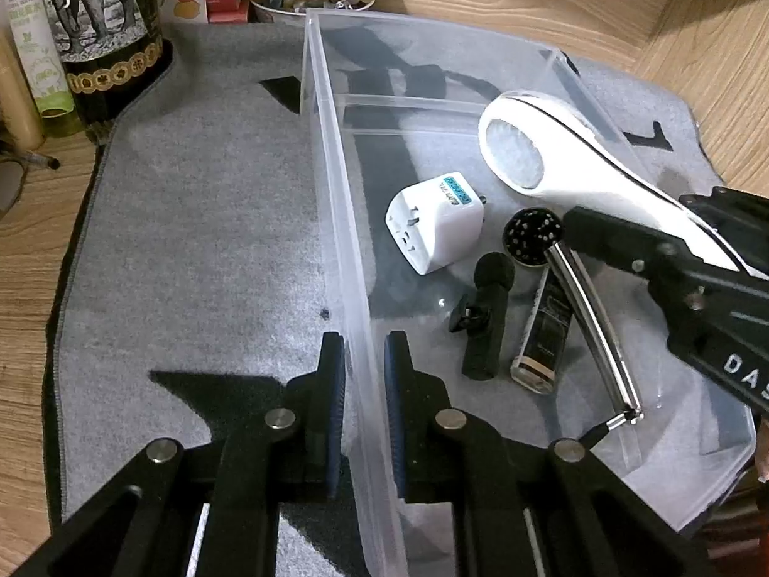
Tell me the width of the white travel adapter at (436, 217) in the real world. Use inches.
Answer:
My estimate is 1.7 inches.
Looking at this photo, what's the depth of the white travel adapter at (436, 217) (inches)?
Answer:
Roughly 6.2 inches.
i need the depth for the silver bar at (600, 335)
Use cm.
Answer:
Estimated at 15.6 centimetres.
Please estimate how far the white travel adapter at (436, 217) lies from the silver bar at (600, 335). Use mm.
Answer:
About 100 millimetres apart.
